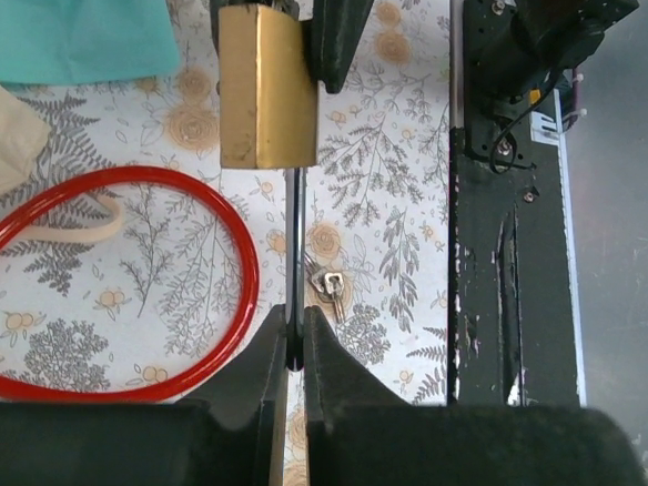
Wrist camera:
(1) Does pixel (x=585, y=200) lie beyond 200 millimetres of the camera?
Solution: yes
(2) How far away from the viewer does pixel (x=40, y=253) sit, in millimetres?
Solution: 326 millimetres
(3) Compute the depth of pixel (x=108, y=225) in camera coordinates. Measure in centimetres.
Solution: 32.7 centimetres
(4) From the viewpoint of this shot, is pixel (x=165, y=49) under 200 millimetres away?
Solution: no
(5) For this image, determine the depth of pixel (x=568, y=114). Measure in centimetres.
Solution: 52.0 centimetres
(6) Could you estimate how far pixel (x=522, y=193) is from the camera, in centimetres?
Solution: 46.8 centimetres
